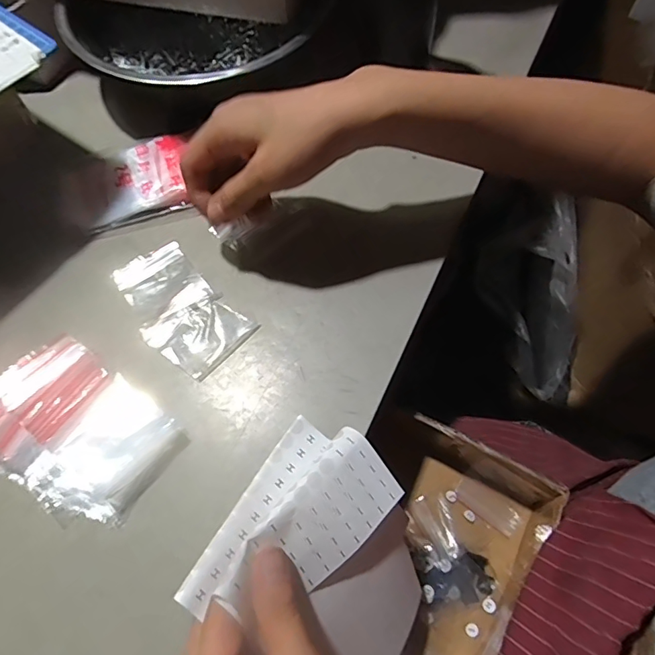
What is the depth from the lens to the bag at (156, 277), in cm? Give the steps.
Opposite edges: (123, 298), (194, 267)
Actual size parallel to the image plane ~ 6.2 cm
Size in the image = sqrt((194 - 123)**2 + (298 - 267)**2) = 77 px
Focal length ~ 470 px
Distance from the camera = focal length * actual size / size in the image = 470 * 6.2 / 77 = 37.8 cm
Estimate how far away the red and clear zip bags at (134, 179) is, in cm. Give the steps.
Opposite edges: (183, 138), (94, 234)
Actual size parallel to the image plane ~ 11.4 cm
Size in the image = sqrt((183 - 94)**2 + (234 - 138)**2) = 131 px
Distance from the camera = focal length * actual size / size in the image = 470 * 11.4 / 131 = 40.9 cm
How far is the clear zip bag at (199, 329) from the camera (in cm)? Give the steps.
Opposite edges: (166, 359), (224, 303)
Actual size parallel to the image plane ~ 6.2 cm
Size in the image = sqrt((224 - 166)**2 + (359 - 303)**2) = 81 px
Distance from the camera = focal length * actual size / size in the image = 470 * 6.2 / 81 = 36.0 cm
